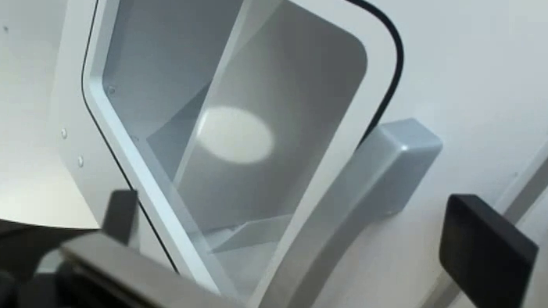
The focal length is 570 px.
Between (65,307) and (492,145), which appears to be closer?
(65,307)

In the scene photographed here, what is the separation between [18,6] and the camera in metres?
0.41

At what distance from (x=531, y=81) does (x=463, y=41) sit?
0.02m

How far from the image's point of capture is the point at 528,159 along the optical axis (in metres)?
0.17

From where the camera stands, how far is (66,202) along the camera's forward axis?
0.57 m

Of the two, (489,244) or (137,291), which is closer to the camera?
(137,291)

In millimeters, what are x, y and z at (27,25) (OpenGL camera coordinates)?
(-192, 100, -422)

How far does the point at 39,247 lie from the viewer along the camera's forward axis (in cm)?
170.4

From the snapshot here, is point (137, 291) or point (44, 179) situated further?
point (44, 179)

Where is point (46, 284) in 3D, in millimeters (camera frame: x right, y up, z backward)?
(-45, -26, -109)

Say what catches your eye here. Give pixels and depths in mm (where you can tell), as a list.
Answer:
- grey handle (349, 214)
- oven door (464, 3): 179 mm

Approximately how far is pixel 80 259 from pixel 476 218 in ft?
0.32

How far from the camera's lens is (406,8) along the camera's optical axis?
7.56 inches

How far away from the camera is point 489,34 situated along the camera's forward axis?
0.577 ft

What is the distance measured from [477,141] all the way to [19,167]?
0.44 metres

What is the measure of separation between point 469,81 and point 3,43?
1.191ft

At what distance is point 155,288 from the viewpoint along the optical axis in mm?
95

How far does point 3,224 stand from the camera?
61.00 inches
